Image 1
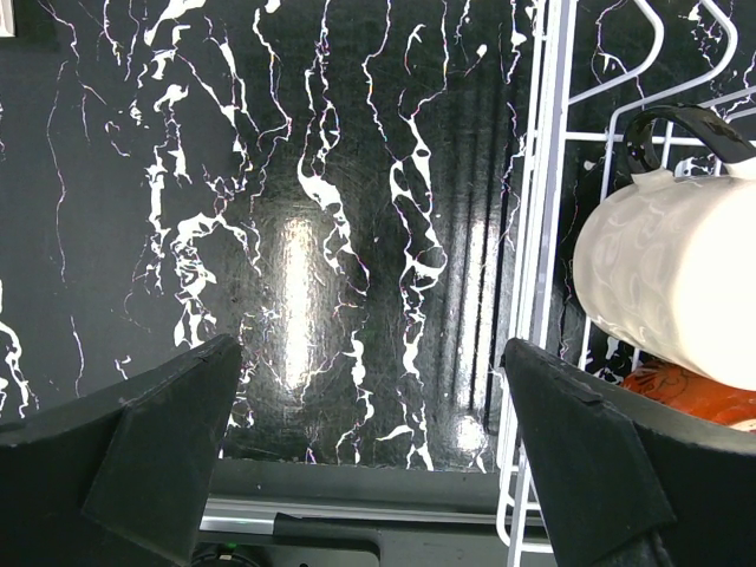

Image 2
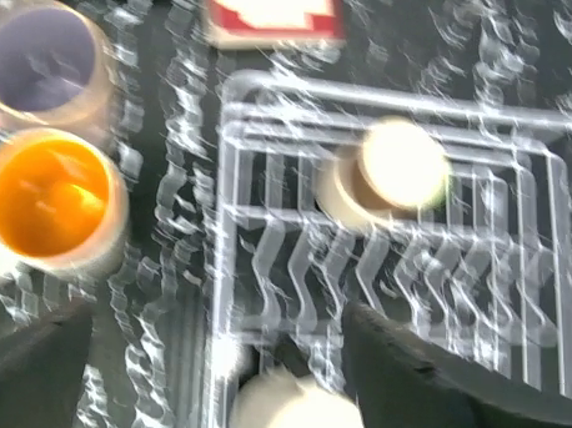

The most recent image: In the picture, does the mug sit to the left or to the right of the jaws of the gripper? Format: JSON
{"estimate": "left"}
